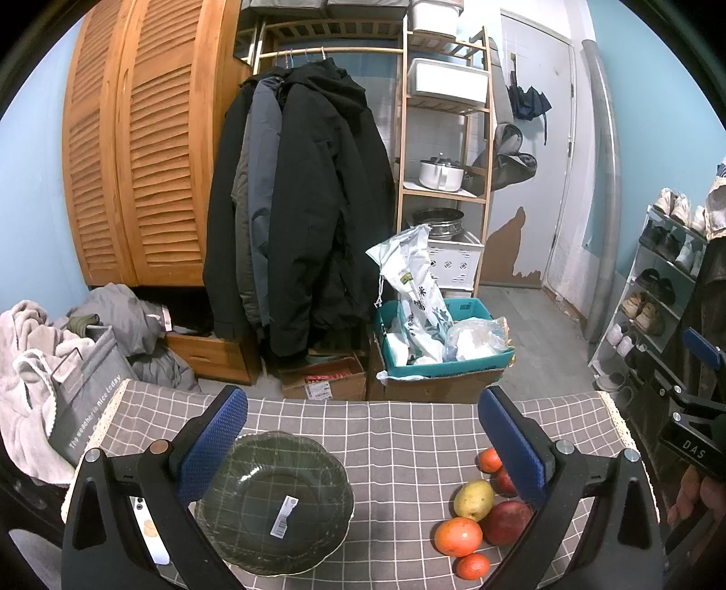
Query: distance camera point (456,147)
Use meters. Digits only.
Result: 0.950
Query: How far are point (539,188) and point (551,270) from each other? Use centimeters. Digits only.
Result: 61.6
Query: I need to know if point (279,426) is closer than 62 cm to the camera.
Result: yep
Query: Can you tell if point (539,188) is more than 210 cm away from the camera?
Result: nope
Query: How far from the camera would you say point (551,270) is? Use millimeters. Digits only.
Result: 1690
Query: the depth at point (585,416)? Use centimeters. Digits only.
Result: 43.8
